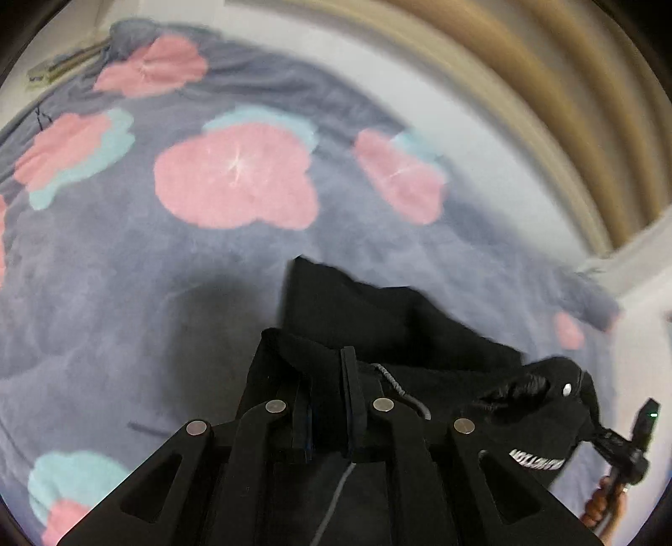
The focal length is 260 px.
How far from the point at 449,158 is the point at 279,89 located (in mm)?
439

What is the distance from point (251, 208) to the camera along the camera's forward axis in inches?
12.21

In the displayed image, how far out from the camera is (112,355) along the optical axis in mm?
182

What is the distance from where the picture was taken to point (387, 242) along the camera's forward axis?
0.388 m

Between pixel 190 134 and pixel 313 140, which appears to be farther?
pixel 313 140

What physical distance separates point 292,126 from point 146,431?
0.503 m

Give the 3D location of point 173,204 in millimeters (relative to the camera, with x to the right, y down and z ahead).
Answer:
(-193, -100, 266)

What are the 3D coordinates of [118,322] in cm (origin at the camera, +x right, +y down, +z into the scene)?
(-21.5, 3.8, 19.6)

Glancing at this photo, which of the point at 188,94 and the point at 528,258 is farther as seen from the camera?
the point at 528,258

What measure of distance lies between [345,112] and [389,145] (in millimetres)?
121

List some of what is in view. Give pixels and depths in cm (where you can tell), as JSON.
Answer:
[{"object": "black jacket", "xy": [420, 336]}, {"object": "bed", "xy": [126, 273], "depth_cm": 21.6}]

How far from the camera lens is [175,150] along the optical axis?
0.294 m

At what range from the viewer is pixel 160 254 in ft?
0.786

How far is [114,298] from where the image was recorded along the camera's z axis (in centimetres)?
20.1

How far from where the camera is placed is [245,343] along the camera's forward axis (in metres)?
0.246

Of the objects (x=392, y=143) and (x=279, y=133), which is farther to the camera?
(x=392, y=143)

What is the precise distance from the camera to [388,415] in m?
0.073

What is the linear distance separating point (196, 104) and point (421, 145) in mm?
498
